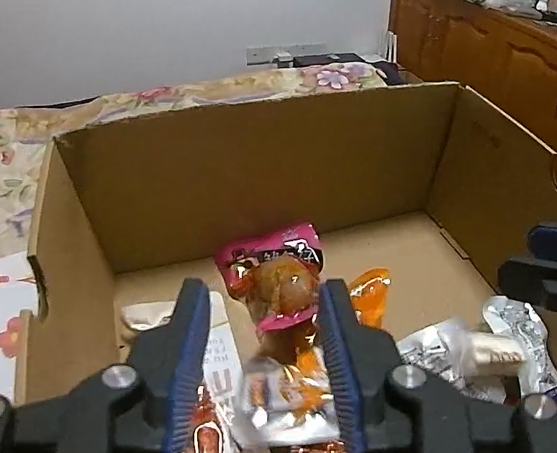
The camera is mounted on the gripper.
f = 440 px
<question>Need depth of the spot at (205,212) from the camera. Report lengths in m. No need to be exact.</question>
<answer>0.32 metres.</answer>
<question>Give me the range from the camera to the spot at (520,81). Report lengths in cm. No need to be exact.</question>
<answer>140 centimetres.</answer>
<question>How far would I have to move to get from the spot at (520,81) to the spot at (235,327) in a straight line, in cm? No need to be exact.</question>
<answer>156 centimetres.</answer>
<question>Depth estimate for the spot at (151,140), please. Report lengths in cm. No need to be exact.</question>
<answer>27 centimetres.</answer>
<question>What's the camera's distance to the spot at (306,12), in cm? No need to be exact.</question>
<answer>196 centimetres.</answer>
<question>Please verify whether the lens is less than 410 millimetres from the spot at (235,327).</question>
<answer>Yes.</answer>
